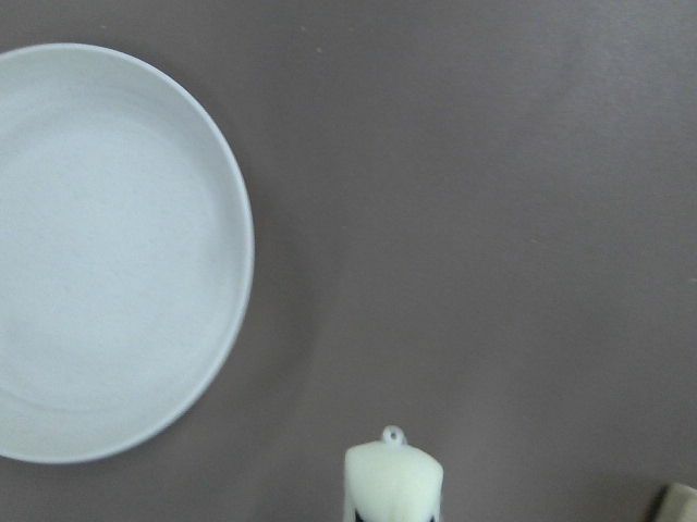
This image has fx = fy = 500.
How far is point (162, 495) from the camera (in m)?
0.260
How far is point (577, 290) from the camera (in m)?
0.246
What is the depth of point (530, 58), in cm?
25.5
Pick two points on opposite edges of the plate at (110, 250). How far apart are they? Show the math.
True size ≈ 18.8 cm
Edge pixels: (127, 56), (127, 449)
Size in pixels = 449 - 56 = 393 px
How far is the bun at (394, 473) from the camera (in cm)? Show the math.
True size ≈ 2.9 cm
Edge pixels: (344, 473), (443, 473)
Size in pixels = 443 - 344 = 99 px
Distance from the camera = focal length × true size / size in pixels = 500 × 2.9 / 99 = 14.6 cm
